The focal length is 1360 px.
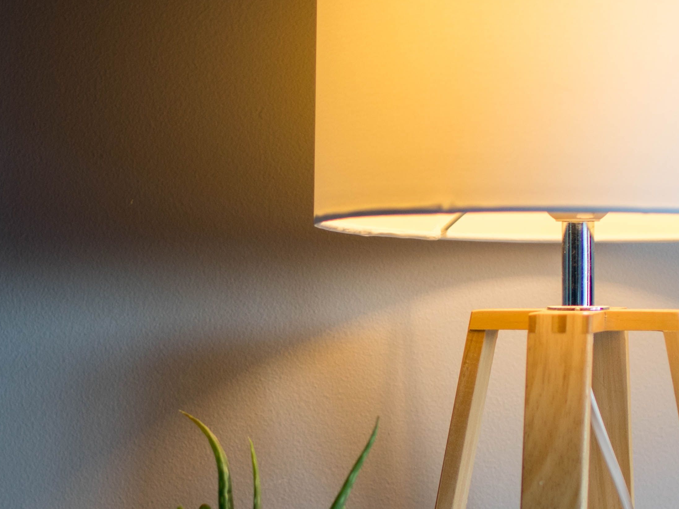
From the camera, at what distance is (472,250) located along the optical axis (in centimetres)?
104

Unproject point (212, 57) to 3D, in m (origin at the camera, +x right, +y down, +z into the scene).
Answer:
(-0.10, -0.15, 1.04)

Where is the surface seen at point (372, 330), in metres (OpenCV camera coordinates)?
(0.03, 0.06, 1.03)

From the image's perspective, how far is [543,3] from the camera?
742 mm

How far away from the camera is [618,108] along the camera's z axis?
2.42 ft

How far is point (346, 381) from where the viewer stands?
3.37 feet

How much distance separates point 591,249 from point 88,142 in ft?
1.27

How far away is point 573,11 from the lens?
2.43ft

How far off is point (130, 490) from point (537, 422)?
36 centimetres

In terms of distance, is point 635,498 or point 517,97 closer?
point 517,97

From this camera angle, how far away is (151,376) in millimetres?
1023

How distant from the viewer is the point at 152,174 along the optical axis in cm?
103

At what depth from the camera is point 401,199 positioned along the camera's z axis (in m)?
0.76

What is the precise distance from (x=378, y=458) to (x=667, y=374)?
0.23 metres

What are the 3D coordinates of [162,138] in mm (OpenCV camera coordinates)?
(-134, -86, 1030)

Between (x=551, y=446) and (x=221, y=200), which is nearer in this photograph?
(x=551, y=446)

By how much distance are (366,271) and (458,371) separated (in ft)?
0.34

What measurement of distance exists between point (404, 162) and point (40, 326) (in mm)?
386

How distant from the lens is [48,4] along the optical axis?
3.40ft

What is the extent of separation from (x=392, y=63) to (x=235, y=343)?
1.07 feet
